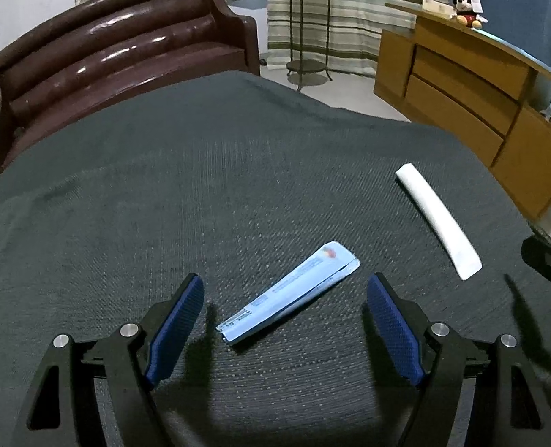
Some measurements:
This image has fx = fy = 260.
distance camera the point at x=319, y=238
166 millimeters
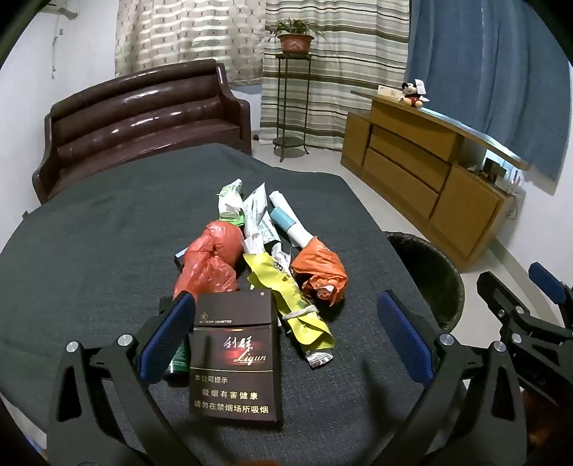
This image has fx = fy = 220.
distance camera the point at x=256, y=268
163 millimeters
